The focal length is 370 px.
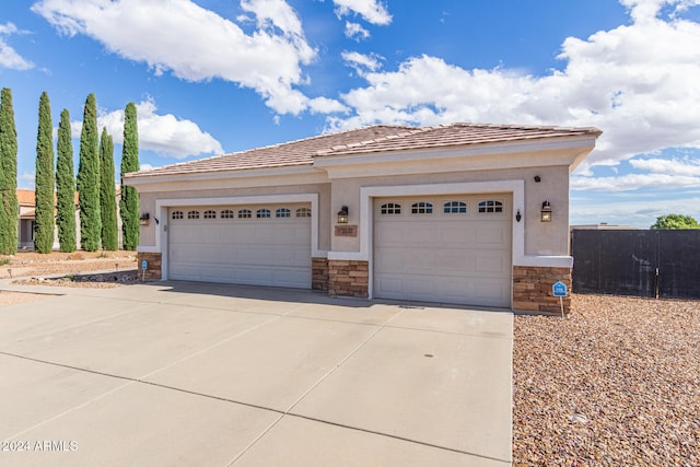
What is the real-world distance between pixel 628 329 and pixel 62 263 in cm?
2335

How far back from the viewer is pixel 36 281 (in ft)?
38.0

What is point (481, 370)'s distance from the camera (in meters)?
4.25

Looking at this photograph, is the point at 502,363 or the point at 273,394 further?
the point at 502,363

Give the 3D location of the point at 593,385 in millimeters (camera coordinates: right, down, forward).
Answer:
(2549, 1593, 3852)

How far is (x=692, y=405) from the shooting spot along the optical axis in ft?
11.3

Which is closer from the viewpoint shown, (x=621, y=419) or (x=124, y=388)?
(x=621, y=419)

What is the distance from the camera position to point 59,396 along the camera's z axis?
3.64m

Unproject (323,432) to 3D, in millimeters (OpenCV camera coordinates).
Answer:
(-219, 1628, 3008)

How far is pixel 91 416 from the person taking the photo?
326 centimetres

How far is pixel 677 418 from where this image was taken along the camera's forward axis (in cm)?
319

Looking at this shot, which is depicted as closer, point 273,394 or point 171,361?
point 273,394

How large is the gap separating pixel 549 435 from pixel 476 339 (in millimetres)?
2427

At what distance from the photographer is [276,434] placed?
9.75ft

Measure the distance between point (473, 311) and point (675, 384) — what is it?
3419 mm

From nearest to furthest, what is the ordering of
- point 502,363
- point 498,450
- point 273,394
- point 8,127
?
point 498,450, point 273,394, point 502,363, point 8,127

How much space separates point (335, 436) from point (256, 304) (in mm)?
5149

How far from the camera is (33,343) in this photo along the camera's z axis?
17.4 ft

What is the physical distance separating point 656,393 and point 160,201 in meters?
11.9

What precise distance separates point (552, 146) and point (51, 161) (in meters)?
29.6

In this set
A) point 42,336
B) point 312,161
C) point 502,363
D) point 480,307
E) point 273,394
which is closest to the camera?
point 273,394

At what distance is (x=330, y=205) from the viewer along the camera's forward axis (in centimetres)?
889

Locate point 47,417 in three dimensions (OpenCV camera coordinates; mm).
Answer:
(-2670, 1622, 3246)
